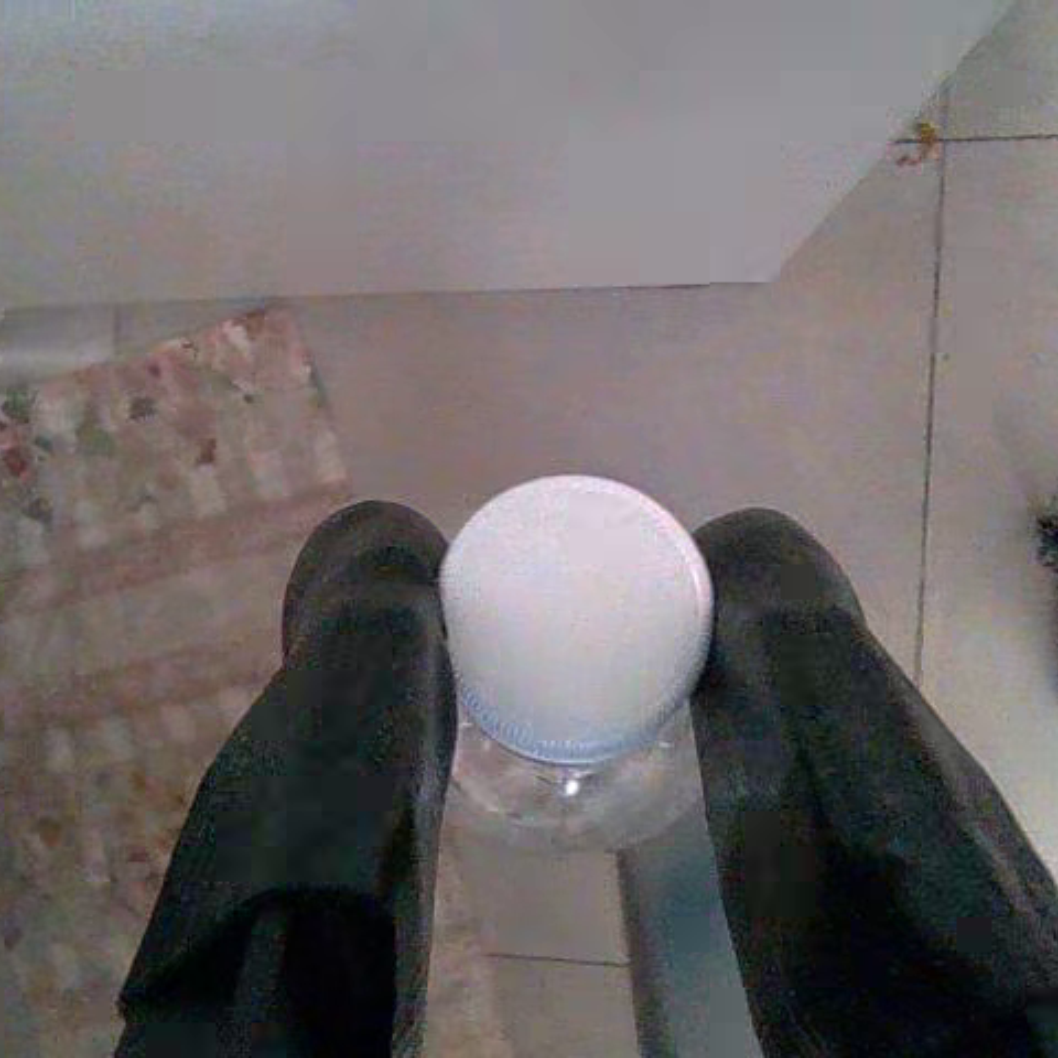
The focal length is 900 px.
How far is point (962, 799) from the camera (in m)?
0.060
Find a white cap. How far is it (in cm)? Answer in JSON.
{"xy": [574, 583], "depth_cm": 8.4}
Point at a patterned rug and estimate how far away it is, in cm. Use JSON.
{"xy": [109, 519], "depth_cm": 68.1}
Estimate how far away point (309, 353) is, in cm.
64.6
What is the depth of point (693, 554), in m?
0.085
